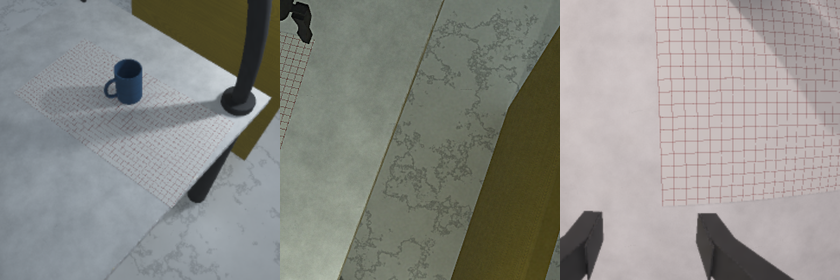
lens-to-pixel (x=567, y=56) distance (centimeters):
26.7
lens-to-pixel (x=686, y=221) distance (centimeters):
31.9
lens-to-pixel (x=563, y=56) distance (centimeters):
26.7
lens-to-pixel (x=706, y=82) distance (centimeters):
29.6
